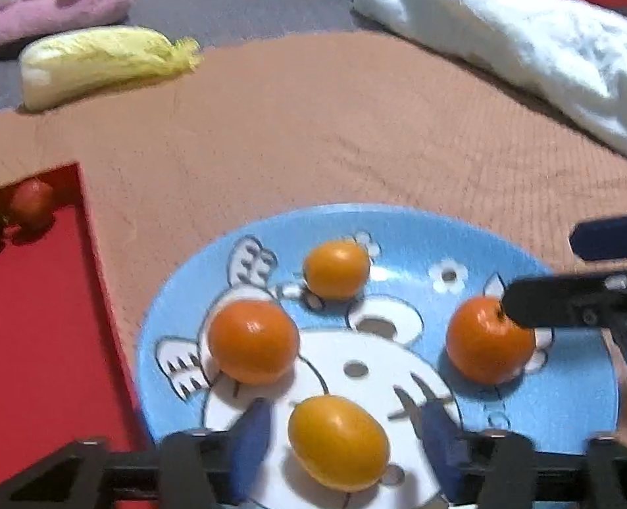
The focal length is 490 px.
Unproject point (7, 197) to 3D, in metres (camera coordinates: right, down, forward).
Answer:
(-0.220, -0.045, 0.303)

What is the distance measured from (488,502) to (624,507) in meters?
0.024

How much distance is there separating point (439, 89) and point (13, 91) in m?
0.541

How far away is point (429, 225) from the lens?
0.892 feet

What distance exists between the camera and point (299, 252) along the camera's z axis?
0.880 ft

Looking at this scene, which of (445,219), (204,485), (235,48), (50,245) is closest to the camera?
(204,485)

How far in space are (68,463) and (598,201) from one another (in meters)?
0.363

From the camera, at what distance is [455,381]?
21.0 centimetres

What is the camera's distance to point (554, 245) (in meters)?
0.278

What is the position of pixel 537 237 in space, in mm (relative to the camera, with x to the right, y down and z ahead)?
(139, -13, 285)

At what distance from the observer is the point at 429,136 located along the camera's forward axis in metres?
0.394

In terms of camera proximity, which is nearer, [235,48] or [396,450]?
[396,450]

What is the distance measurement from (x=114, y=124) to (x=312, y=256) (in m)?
0.284

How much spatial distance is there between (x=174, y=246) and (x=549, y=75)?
0.386m

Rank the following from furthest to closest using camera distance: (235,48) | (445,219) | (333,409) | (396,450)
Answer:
(235,48) → (445,219) → (396,450) → (333,409)

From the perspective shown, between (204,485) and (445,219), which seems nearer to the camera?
(204,485)

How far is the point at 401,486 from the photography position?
0.547 ft

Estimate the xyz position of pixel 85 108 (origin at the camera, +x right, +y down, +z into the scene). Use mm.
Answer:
(-239, -157, 463)

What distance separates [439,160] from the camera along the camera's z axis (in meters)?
0.361

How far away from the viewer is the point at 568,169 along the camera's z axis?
0.359 meters

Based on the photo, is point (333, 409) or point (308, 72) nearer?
point (333, 409)

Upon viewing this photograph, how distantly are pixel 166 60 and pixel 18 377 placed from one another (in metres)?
0.398

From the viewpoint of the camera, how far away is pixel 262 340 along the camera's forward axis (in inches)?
7.65
